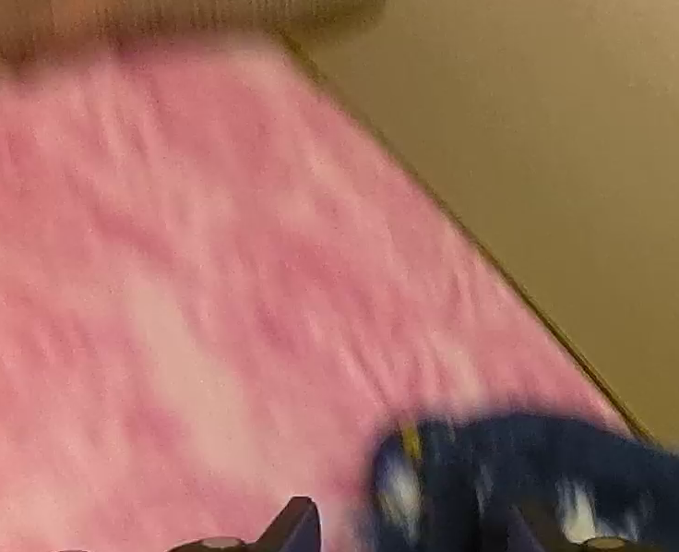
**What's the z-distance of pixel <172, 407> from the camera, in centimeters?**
Approximately 25.2 cm

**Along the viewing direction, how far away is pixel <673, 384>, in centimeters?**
Approximately 117.9 cm

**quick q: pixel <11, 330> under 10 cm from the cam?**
No

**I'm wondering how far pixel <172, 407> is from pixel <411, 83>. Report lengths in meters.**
Approximately 1.216 m

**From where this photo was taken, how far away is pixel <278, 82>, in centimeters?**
Approximately 43.3 cm

